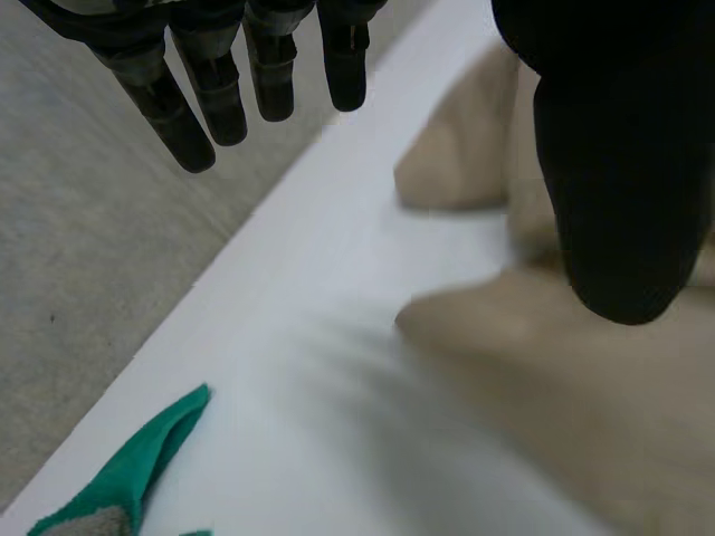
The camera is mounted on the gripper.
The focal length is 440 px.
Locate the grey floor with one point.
column 101, row 245
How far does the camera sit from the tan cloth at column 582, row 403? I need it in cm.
19.8
